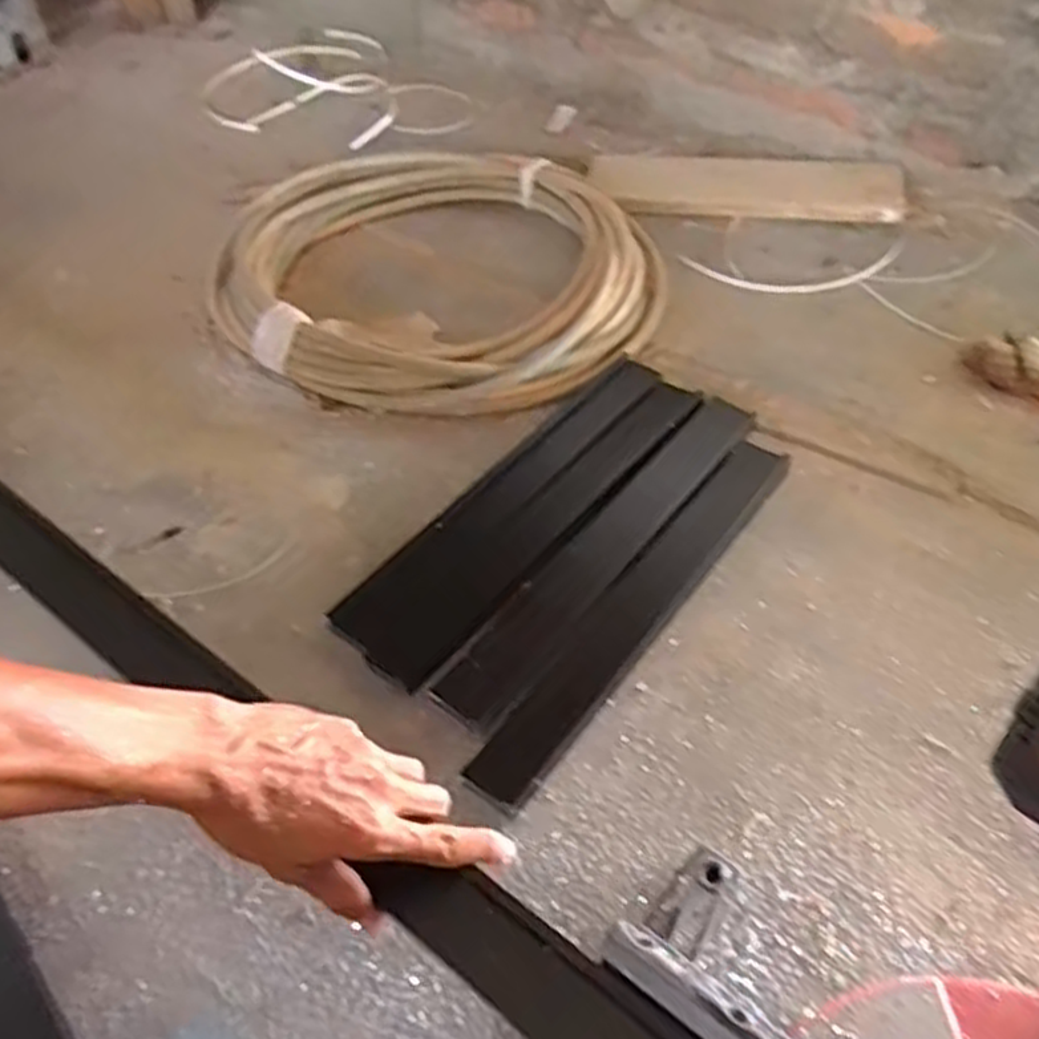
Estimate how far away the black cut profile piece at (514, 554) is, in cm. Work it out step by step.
Edge pixels: (389, 672), (674, 387)
Physical span ~ 32.8 cm
Span in pixels = sqrt((674 - 389)**2 + (672 - 387)**2) = 403 px
Focal length ~ 940 px
Depth = focal length * physical span / span in pixels = 940 * 32.8 / 403 = 76.5 cm
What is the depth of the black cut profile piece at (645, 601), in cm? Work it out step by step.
Edge pixels: (766, 449), (487, 795)
Physical span ~ 33.5 cm
Span in pixels = sqrt((766 - 487)**2 + (795 - 449)**2) = 444 px
Depth = focal length * physical span / span in pixels = 940 * 33.5 / 444 = 70.9 cm
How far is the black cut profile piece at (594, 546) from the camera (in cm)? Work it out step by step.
Edge pixels: (731, 405), (457, 715)
Physical span ~ 32.6 cm
Span in pixels = sqrt((731 - 457)**2 + (715 - 405)**2) = 414 px
Depth = focal length * physical span / span in pixels = 940 * 32.6 / 414 = 74.0 cm
